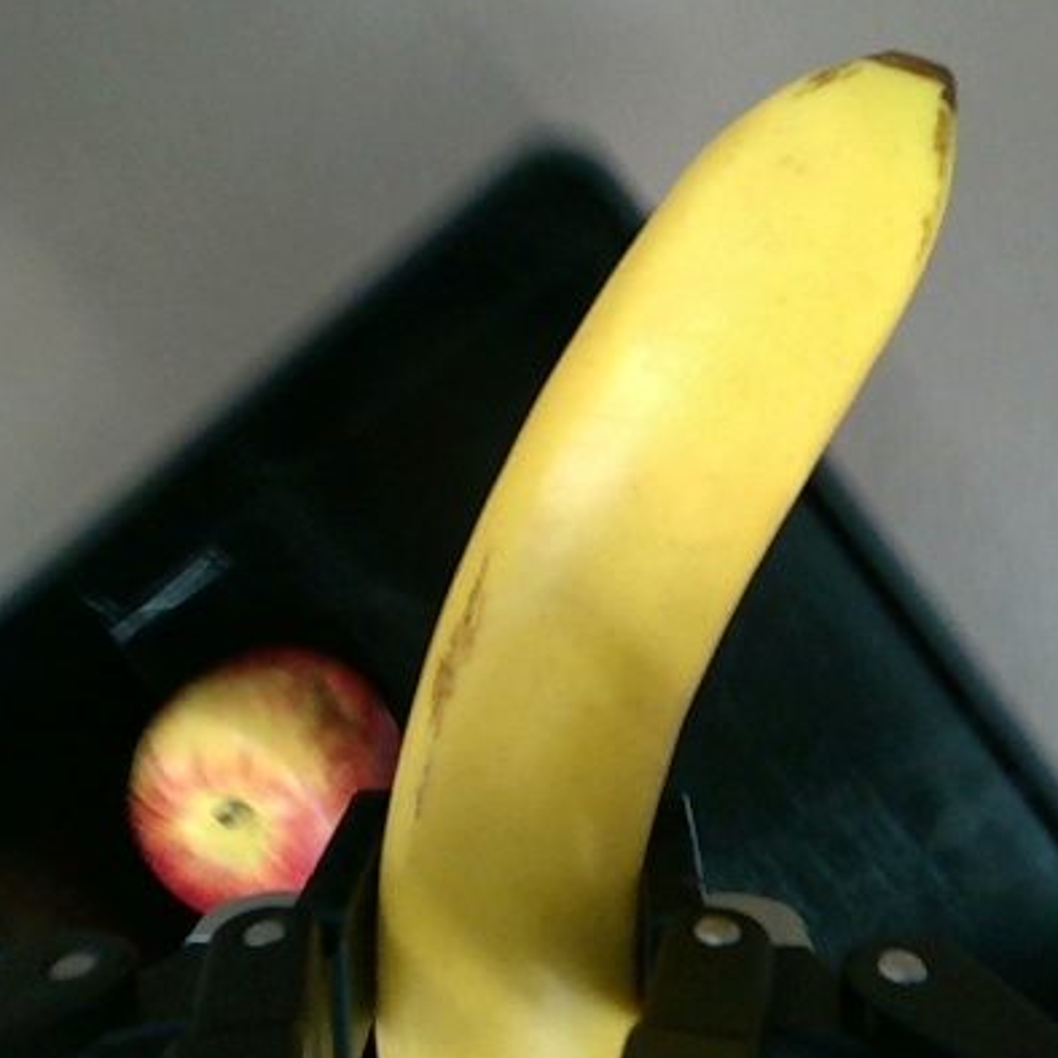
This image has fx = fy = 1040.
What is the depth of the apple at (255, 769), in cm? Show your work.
Physical span ≈ 7.4 cm
Opposite edges: (161, 882), (343, 666)
Span in the image = √((343 − 161)² + (882 − 666)²) = 282 px
Depth = focal length × physical span ÷ span in the image = 1040 × 7.4 ÷ 282 = 27.3 cm
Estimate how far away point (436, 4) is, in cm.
29.2
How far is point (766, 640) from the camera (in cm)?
31.0
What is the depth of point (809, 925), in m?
0.326
